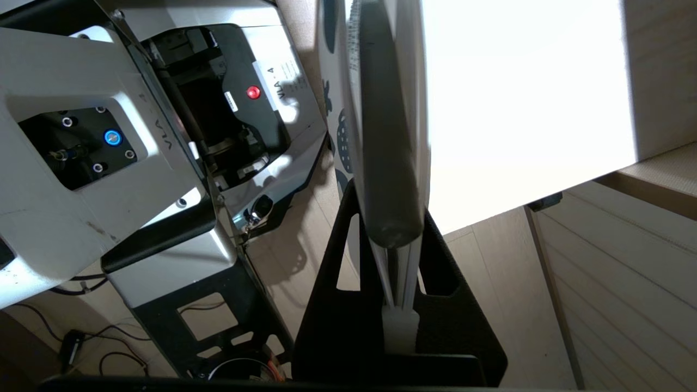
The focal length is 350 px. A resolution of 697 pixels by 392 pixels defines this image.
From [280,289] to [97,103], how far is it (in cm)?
91.6

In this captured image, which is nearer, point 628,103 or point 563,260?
point 628,103

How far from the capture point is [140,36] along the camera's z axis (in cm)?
65.4

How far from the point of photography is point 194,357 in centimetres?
45.2

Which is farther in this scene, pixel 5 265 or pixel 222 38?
pixel 222 38

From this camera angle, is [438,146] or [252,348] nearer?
[438,146]

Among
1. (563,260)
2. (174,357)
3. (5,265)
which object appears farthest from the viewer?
(563,260)

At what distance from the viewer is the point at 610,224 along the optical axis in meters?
0.719

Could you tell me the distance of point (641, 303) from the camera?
0.729 meters

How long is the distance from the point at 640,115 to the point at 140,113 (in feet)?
1.357

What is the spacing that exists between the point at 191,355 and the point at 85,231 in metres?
0.314

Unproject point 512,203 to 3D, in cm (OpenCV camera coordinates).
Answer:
(12.1, 0.4, 26.6)

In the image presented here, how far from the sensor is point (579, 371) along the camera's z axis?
1.275 meters

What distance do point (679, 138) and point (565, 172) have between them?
0.086 m

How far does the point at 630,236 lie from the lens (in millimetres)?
671

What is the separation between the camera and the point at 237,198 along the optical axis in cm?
77.5

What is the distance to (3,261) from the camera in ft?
0.511

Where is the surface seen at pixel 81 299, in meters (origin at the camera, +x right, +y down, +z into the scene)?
(-0.902, 0.338, 1.153)

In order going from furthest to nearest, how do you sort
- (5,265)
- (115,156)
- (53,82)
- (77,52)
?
(115,156) → (77,52) → (53,82) → (5,265)

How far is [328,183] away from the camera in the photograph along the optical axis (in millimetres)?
1019

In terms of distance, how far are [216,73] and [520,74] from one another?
2.188 ft

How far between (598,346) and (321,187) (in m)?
0.930

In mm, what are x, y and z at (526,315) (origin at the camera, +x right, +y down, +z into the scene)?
(627, 426, 1262)
